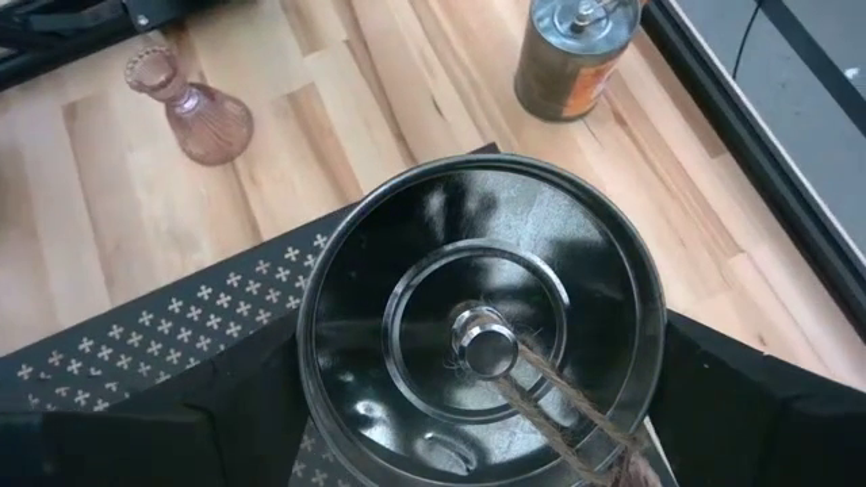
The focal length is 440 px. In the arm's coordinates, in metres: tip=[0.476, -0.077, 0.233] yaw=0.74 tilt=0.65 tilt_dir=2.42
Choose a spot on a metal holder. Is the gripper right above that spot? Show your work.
Metal holder: at (481, 337)
Spot straight below the gripper: (471, 320)
Error right in the picture ≈ 0.001 m
Error up in the picture ≈ -0.006 m
Picture right, in the arm's axes = (cos(yaw), sin(yaw)) = (cos(0.74), sin(0.74)) = (0.738, 0.674)
Picture up, in the arm's axes = (-sin(yaw), cos(yaw)) = (-0.674, 0.738)
Move = error right × picture right + error up × picture up = 0.001 × (0.738, 0.674) + (-0.006) × (-0.674, 0.738) = (0.005, -0.004) m
Target = tip + move = (0.476, -0.077) + (0.005, -0.004) = (0.481, -0.081) m
Distance to move = √(0.005² + (-0.004)²) = 0.006 m
Lined up (within 0.02 m)? 0.006 < 0.02, so yes
